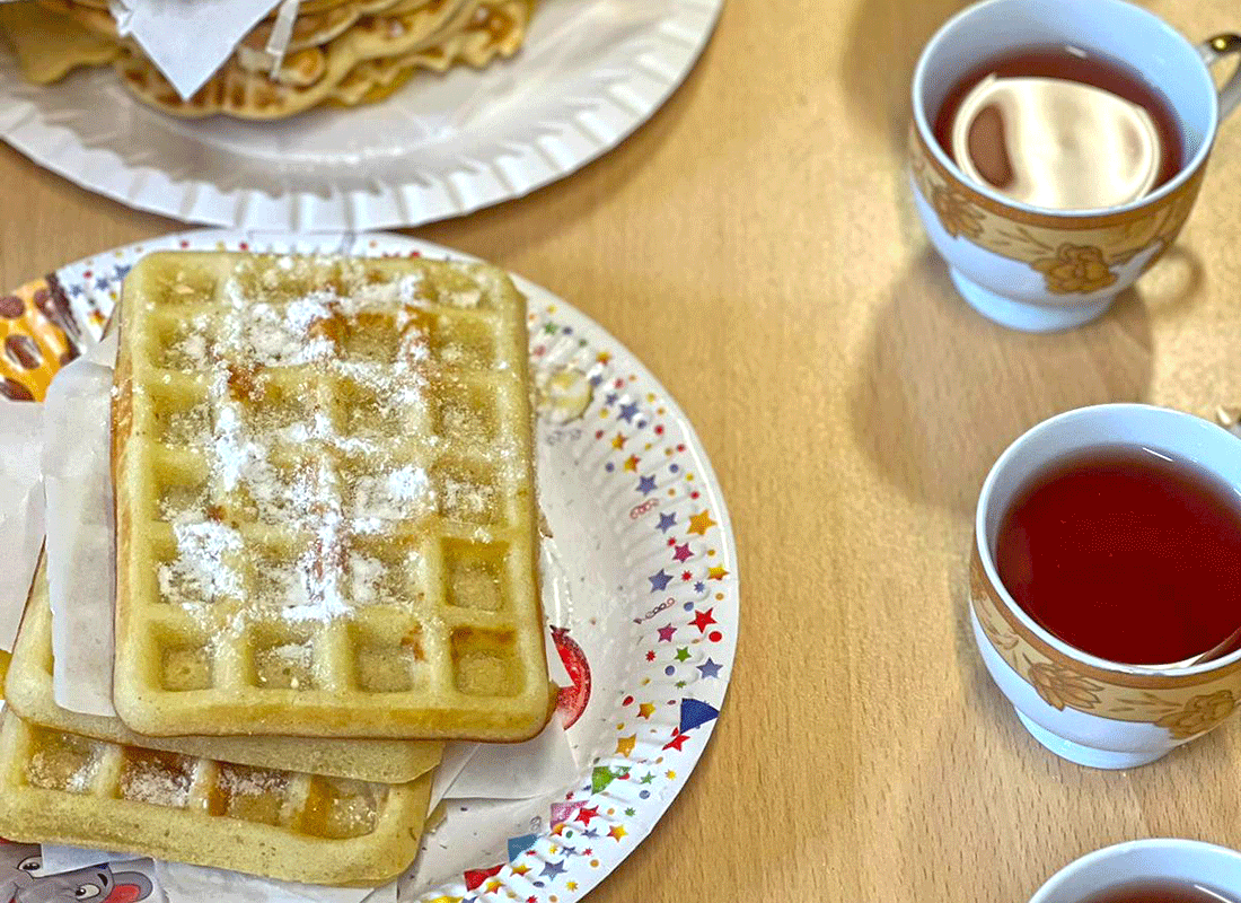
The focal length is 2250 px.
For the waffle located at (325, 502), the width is 127 mm.
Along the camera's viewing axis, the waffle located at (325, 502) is 672 mm out.
